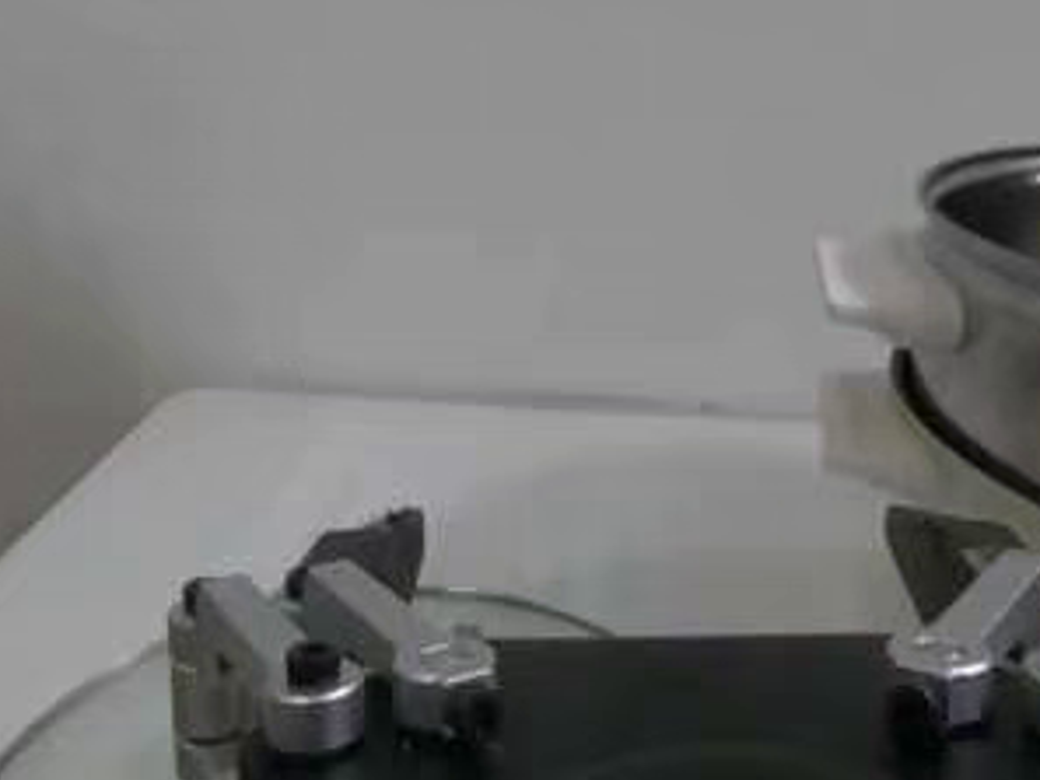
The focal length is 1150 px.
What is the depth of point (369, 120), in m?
0.73
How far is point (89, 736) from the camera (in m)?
0.45
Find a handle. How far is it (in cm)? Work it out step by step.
Location: (887, 295)
Opposite edges: (824, 288), (950, 288)
Size in the image = 950 - 824 = 126 px
Physical size ≈ 4.2 cm
Distance = focal length * physical size / size in the image = 1150 * 4.2 / 126 = 38.3 cm
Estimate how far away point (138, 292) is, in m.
0.77
